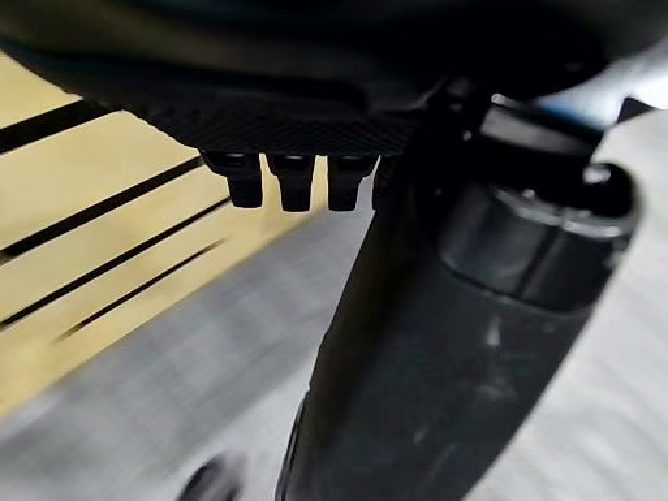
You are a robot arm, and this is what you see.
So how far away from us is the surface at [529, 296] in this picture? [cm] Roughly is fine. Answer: 5
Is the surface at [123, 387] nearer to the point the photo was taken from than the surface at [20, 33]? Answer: no
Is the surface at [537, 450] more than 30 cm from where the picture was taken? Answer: yes
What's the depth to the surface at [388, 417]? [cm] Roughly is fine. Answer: 6
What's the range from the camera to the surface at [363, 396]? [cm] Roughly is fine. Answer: 6
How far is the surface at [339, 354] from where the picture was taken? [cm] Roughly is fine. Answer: 7
